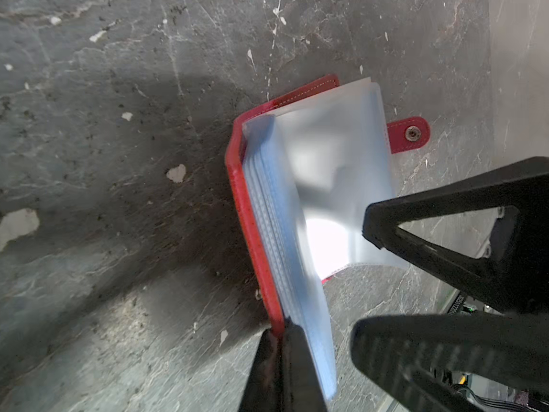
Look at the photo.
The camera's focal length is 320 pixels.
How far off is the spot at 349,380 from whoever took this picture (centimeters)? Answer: 23.2 cm.
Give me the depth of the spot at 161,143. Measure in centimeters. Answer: 12.2 cm.
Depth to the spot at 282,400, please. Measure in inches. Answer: 2.9 in.
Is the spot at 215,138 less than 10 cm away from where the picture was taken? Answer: No.
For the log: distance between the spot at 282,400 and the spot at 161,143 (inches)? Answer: 3.5 in.
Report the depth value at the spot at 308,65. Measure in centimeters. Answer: 18.0 cm.
